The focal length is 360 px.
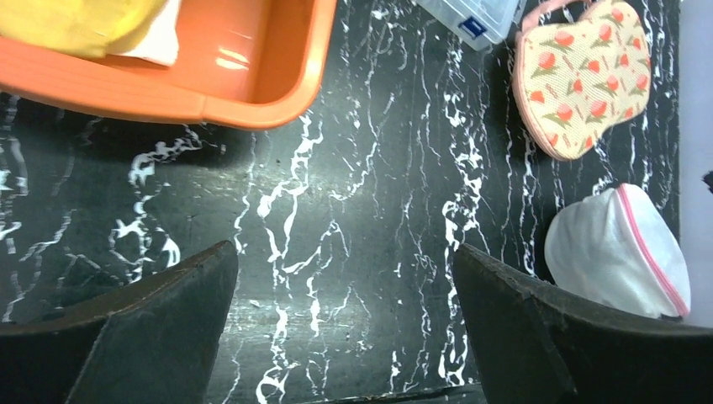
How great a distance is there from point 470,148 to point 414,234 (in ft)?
0.442

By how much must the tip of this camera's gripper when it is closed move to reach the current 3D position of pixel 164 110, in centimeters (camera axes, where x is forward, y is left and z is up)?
(6.2, 10.7, 7.3)

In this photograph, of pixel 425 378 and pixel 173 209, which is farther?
pixel 425 378

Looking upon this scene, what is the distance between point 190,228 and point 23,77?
15.7 centimetres

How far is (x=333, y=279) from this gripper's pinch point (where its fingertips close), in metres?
0.225

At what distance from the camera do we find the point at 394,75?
41.0 centimetres

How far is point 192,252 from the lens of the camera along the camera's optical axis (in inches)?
12.31

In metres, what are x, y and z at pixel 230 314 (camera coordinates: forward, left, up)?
(0.323, 0.106, -0.097)

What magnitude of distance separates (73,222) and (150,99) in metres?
0.142

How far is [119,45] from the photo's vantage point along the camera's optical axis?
259 millimetres

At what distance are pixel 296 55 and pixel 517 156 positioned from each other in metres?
0.348

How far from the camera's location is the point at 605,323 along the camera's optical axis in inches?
2.61

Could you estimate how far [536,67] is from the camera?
1.459ft

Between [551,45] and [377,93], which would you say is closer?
[377,93]

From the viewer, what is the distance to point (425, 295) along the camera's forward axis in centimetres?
41.2

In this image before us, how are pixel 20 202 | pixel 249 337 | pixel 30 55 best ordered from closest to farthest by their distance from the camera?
pixel 30 55 < pixel 20 202 < pixel 249 337

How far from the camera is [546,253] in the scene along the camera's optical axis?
1.579 feet

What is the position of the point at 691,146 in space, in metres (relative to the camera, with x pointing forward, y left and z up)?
(0.679, -0.646, 0.111)

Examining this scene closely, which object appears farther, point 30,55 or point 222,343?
point 222,343

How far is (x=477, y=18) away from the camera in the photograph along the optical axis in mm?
411

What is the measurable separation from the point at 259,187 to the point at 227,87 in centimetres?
9.4

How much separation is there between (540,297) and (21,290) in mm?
339

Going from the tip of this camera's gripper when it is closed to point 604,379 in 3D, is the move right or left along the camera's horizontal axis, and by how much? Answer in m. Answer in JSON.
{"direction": "right", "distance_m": 0.046}

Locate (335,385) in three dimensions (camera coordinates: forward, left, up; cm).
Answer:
(36.1, 1.5, -17.9)

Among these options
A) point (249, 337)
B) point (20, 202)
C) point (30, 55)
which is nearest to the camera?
point (30, 55)

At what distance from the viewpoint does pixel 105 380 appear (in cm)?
7.0

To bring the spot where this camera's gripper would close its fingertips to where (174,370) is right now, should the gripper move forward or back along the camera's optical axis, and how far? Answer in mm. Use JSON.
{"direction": "back", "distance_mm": 53}
